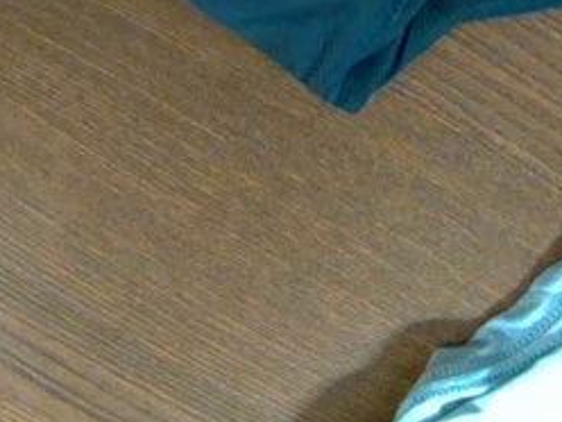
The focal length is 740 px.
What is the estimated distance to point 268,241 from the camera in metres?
0.276

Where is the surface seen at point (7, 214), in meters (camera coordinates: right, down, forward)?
(-0.103, 0.001, 0.273)

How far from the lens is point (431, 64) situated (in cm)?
26.8

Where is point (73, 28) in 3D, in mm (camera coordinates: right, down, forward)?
(-76, -67, 265)

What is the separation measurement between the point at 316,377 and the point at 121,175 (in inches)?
4.17

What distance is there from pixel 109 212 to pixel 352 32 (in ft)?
0.366

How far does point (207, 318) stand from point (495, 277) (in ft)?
0.357

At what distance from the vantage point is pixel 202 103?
0.883 feet

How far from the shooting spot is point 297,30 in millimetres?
233

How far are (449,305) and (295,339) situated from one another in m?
0.059

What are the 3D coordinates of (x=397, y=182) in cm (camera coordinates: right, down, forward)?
(4.3, -1.1, 27.4)

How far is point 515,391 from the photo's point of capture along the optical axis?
27.1 cm

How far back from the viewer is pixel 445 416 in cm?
27.2

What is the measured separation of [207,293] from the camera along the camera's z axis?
279mm

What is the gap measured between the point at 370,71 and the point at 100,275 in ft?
0.410

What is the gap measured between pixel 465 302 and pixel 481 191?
42mm

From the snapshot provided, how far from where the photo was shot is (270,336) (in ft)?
0.922

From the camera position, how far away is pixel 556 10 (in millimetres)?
266
